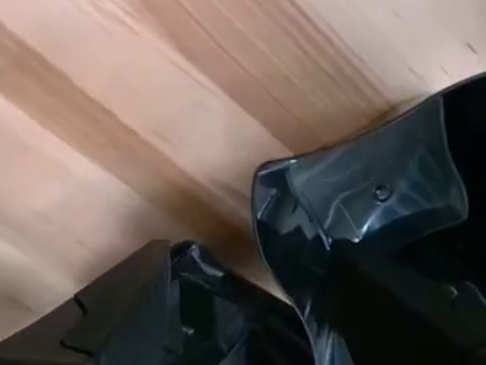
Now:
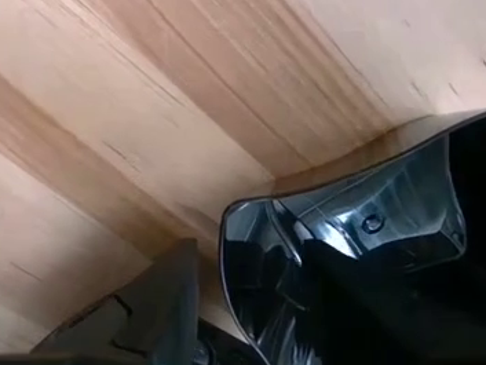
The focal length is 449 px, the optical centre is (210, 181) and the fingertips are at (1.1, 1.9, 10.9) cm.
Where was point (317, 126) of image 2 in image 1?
[328, 108]
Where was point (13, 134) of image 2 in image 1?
[77, 126]
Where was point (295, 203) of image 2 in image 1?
[311, 172]
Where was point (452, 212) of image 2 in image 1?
[452, 178]
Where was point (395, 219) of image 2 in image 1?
[402, 187]
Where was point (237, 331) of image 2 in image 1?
[277, 290]
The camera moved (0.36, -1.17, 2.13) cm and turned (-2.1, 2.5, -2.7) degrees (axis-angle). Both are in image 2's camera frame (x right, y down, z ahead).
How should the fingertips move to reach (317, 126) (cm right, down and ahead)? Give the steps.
Match in image 1: (328, 108)
Lens distortion: small
With the camera's turn undone = (328, 108) rotated by (2.1, -2.5, 2.7) degrees = (312, 97)
Shift in y = 97 − 126 = -29 px
Pixels from centre = 97 − 181 = -84 px
Depth = (focal length × move down − pixels from centre × move ahead) ÷ shift = (449 × (-1.17) − (-84) × 2.13) ÷ (-29) = (-525.33 − (-178.92)) ÷ (-29) = -346.41 ÷ (-29) = 11.9 cm
Right of the camera = (x − centre x) × depth ÷ focal length = (317 − 210) × 11.9 ÷ 449 = 2.8 cm
Down from the camera = (y − centre y) × depth ÷ focal length = (126 − 181) × 11.9 ÷ 449 = -1.5 cm
From the fingertips = (right, down, depth) − fingertips = (2.8, -1.5, 11.9) − (1.1, 1.9, 10.9) = (1.7, -3.4, 1.0) cm
Is that point where the fingertips would close? no
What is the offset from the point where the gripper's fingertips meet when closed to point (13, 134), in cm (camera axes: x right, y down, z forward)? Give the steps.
Match in image 1: (77, 126)
Lens distortion: small
With the camera's turn undone = (77, 126) rotated by (2.1, -2.5, 2.7) degrees = (58, 102)
Shift in x = 58 − 13 = 45 px
Pixels from centre = 58 − 210 = -152 px
Depth = (focal length × move right − pixels from centre × move ahead) ÷ shift = (449 × 0.36 − (-152) × 2.13) ÷ 45 = (161.64 − (-323.76)) ÷ 45 = 485.4 ÷ 45 = 10.8 cm
Right of the camera = (x − centre x) × depth ÷ focal length = (13 − 210) × 10.8 ÷ 449 = -4.7 cm
Down from the camera = (y − centre y) × depth ÷ focal length = (134 − 181) × 10.8 ÷ 449 = -1.1 cm
From the fingertips = (right, down, depth) − fingertips = (-4.7, -1.1, 10.8) − (1.1, 1.9, 10.9) = (-5.8, -3.0, -0.1) cm
Is that point where the fingertips would close? no
